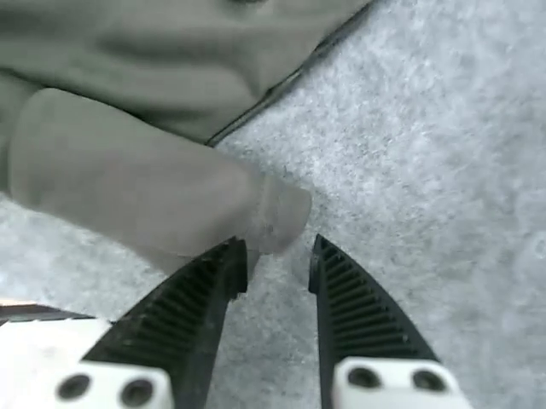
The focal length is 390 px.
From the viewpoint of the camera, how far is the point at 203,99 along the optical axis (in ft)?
0.464

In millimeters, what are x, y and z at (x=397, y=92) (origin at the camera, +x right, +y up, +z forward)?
(46, 37, 136)

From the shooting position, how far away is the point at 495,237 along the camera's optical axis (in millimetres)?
154

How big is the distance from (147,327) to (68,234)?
0.326 ft

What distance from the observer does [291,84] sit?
13.8 cm

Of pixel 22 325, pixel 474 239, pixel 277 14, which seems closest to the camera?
pixel 277 14

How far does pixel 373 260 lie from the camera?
16.2 cm

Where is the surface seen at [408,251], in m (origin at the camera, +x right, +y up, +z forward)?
(0.057, -0.022, 0.159)

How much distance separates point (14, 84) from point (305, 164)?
109mm

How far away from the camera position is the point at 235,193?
13.8 cm

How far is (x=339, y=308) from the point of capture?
9.9 cm

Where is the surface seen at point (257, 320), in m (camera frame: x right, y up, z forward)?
(-0.005, -0.057, 0.179)

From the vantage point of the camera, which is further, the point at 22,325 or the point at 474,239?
the point at 22,325

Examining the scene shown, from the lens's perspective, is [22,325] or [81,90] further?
[22,325]

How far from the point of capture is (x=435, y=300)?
0.167 metres

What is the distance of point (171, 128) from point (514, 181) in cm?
13.0

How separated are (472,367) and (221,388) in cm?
12.1

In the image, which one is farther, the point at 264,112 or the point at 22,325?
the point at 22,325

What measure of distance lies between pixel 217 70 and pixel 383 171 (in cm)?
7.2

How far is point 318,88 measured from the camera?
137mm

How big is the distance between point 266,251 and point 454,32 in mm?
103

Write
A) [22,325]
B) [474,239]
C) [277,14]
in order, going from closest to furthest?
[277,14]
[474,239]
[22,325]

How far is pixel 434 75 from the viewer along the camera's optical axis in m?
0.133
